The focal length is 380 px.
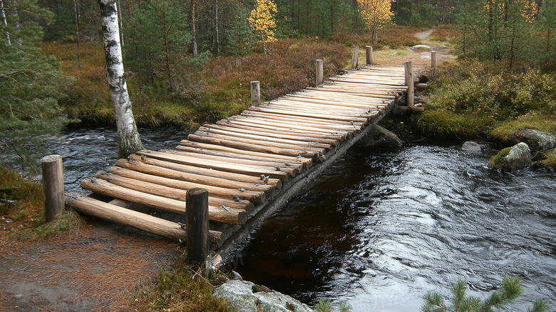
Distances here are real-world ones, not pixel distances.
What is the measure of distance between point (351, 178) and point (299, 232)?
11.9ft

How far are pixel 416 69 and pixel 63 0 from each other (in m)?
30.0

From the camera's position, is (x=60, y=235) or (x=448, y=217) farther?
(x=448, y=217)

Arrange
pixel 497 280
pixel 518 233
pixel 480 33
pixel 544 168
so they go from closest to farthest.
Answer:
pixel 497 280 → pixel 518 233 → pixel 544 168 → pixel 480 33

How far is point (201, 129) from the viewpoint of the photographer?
948 cm

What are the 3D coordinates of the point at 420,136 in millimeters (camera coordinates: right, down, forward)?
(5559, -749, 14883)

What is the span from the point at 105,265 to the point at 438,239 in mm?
6393

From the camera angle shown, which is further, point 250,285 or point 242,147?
point 242,147

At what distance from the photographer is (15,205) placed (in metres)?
6.42

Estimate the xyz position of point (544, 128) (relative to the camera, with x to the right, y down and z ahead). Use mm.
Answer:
(8764, -892, 12594)

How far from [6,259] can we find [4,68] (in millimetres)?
4798

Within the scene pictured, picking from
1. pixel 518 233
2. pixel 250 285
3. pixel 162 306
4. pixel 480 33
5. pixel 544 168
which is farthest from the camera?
pixel 480 33

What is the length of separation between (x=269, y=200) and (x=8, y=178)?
5042 mm

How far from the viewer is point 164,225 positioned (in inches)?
213

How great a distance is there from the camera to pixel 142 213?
6.14 m

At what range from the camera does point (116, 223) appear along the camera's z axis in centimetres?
595

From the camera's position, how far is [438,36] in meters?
30.7

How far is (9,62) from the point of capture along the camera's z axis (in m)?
7.95

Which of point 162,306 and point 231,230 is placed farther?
point 231,230

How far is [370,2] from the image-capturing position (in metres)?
28.8

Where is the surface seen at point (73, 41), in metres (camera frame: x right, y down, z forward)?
(-16.37, -9.14, 30.67)

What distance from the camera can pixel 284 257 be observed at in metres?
7.55

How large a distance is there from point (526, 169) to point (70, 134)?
51.6ft
